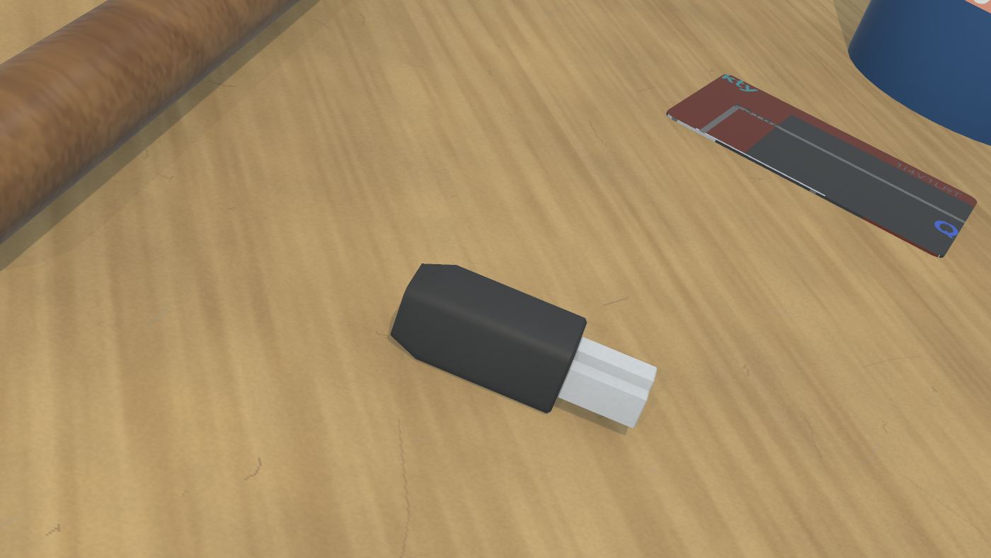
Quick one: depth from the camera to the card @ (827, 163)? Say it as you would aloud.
thirty-nine centimetres
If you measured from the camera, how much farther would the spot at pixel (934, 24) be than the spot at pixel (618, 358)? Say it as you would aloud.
twenty centimetres
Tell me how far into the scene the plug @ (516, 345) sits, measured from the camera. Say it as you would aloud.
twenty-four centimetres
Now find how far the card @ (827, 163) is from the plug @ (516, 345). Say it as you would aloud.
eighteen centimetres
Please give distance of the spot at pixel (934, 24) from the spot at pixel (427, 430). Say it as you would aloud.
twenty-nine centimetres
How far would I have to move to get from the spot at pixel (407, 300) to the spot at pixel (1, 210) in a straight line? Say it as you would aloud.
seven centimetres
